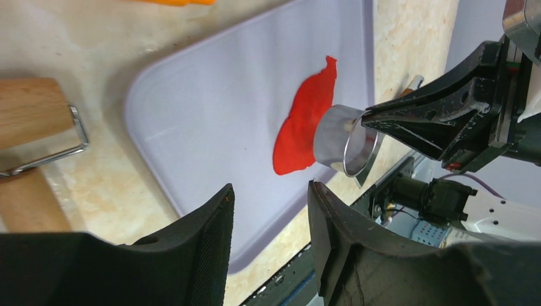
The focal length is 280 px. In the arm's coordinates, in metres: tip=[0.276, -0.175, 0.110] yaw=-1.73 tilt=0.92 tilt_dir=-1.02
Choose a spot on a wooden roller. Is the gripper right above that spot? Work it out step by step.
Wooden roller: pixel (36, 117)
Going straight down, the gripper lands at: (186, 149)
Offset right in the image ≈ -0.087 m
Offset up in the image ≈ 0.041 m
Image right, in the arm's axes = (cos(yaw), sin(yaw)) = (cos(-1.73), sin(-1.73)) = (-0.159, -0.987)
Image up, in the arm's axes = (-sin(yaw), cos(yaw)) = (0.987, -0.159)
Move = offset right · image right + offset up · image up = -0.087 · (-0.159, -0.987) + 0.041 · (0.987, -0.159) = (0.054, 0.079) m
Target = tip + move = (0.276, -0.175) + (0.054, 0.079) = (0.330, -0.096) m
Length of the move = √(0.054² + 0.079²) = 0.096 m
Lined up (within 0.02 m)? 0.096 ≥ 0.02, so no
